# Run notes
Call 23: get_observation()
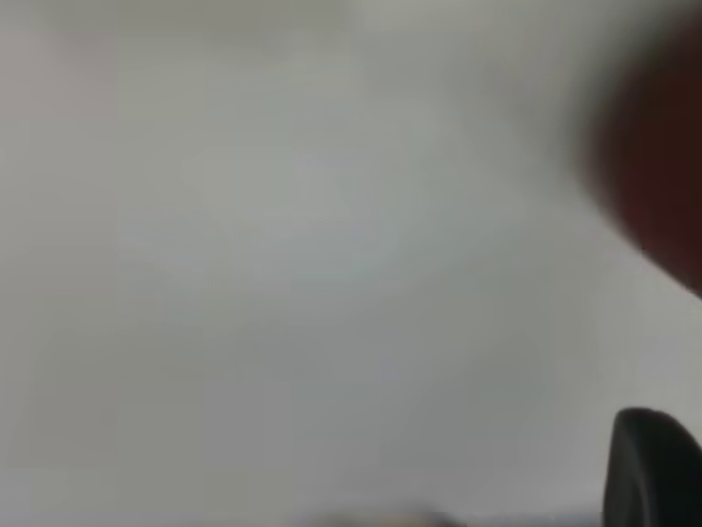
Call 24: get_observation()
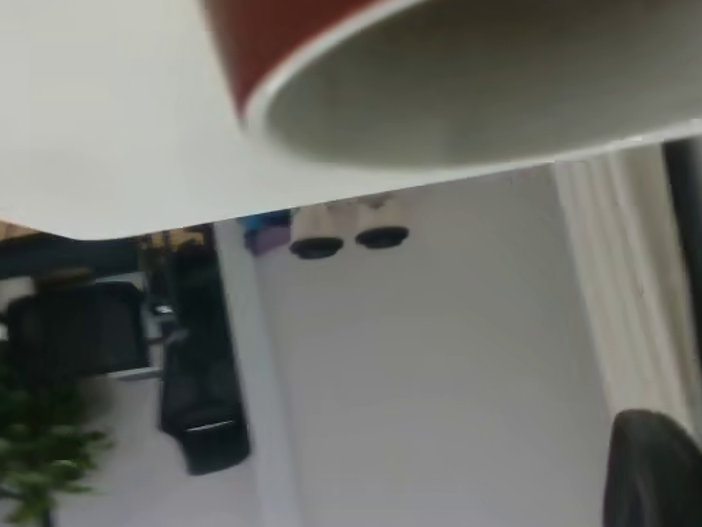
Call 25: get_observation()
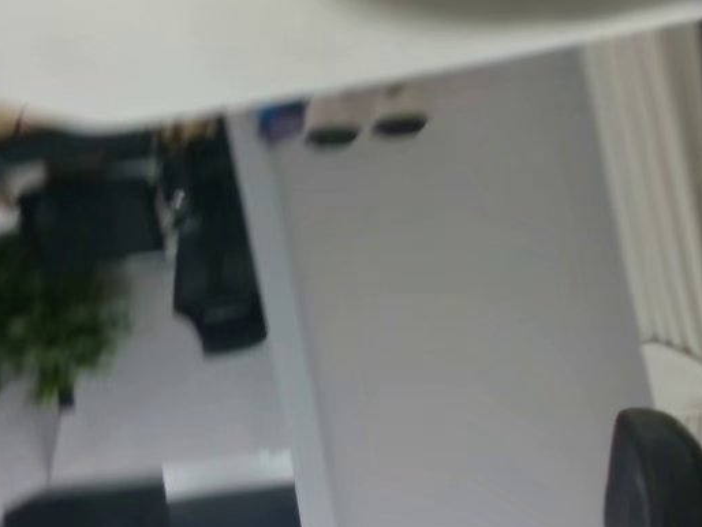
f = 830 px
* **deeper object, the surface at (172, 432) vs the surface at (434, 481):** surface at (172, 432)
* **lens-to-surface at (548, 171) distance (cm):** 150.4
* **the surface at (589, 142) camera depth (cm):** 147.8
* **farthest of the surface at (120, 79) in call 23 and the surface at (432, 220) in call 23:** surface at (432, 220) in call 23
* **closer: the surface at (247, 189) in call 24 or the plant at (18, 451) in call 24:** surface at (247, 189) in call 24
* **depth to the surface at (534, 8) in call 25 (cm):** 45.8
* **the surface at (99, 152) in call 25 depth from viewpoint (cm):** 312.9
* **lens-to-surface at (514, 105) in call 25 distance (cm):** 149.4
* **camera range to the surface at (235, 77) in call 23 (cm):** 22.5
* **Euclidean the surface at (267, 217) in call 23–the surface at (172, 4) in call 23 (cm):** 7.5
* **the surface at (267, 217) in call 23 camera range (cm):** 26.1
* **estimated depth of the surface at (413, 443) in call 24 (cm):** 161.0
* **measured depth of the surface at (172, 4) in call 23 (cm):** 20.6
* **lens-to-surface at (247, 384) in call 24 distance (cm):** 167.8
